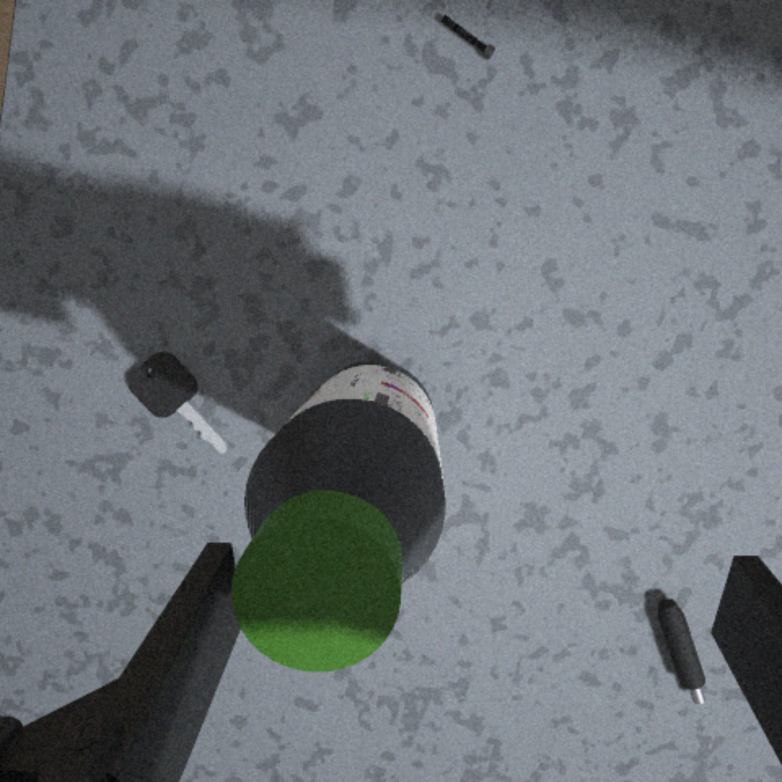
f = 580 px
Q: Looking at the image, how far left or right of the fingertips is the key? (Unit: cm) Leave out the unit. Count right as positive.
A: -12
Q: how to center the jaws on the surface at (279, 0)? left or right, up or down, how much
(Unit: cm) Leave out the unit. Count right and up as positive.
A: (-7, +13)
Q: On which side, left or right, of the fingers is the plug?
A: right
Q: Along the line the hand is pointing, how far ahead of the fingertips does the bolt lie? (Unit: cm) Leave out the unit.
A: 15
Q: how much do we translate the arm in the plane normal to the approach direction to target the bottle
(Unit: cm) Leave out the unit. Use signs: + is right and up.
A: (-3, +2)
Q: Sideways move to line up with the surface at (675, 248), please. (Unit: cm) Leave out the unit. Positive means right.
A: +8
